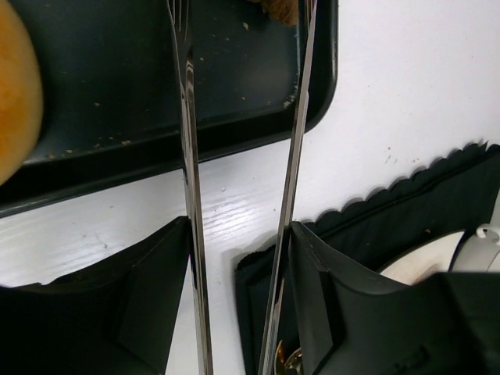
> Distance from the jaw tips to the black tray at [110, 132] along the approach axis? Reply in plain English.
That'd be 0.052 m.
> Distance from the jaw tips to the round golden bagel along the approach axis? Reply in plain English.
That'd be 0.024 m.
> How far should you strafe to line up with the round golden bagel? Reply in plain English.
For the round golden bagel: 0.086 m left.
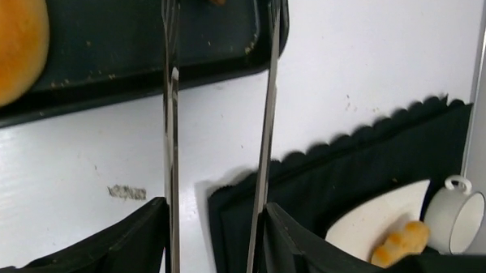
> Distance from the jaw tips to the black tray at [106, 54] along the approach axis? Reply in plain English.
That'd be 0.118 m.
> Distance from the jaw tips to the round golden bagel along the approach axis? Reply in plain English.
That'd be 0.066 m.
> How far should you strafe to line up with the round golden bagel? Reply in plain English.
For the round golden bagel: 0.109 m left.
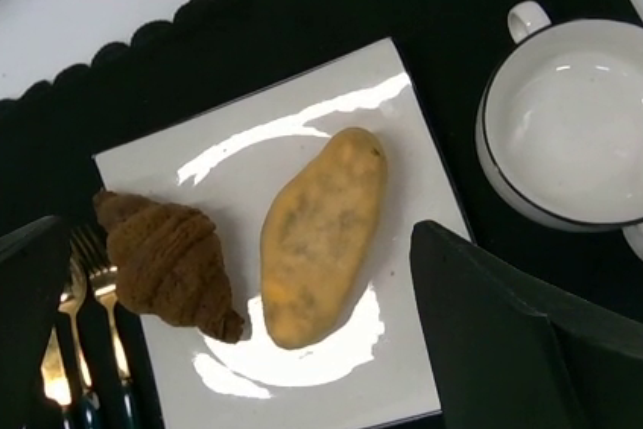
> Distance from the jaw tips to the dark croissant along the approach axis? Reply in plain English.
That'd be 0.103 m.
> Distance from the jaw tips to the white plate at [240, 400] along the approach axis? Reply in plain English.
That'd be 0.037 m.
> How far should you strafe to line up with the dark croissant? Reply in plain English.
For the dark croissant: 0.051 m left.
